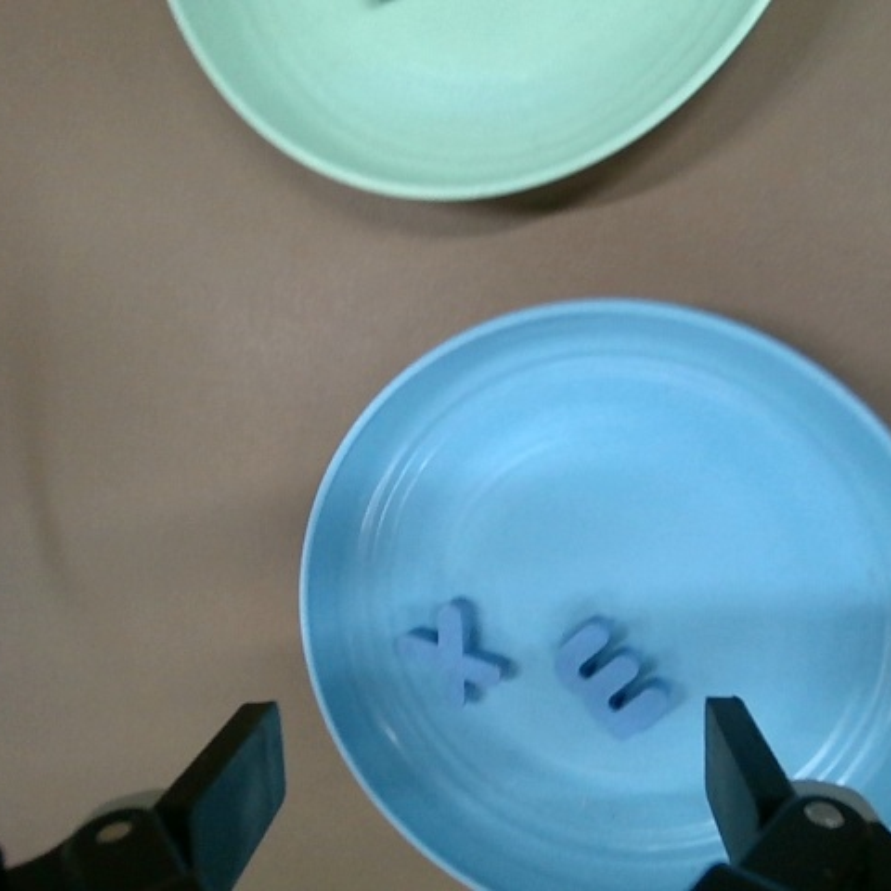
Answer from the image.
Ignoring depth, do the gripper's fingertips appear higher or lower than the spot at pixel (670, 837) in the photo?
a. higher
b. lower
a

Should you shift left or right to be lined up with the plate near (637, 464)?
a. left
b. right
b

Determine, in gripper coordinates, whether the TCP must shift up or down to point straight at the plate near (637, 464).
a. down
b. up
b

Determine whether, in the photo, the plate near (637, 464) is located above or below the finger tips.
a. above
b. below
a

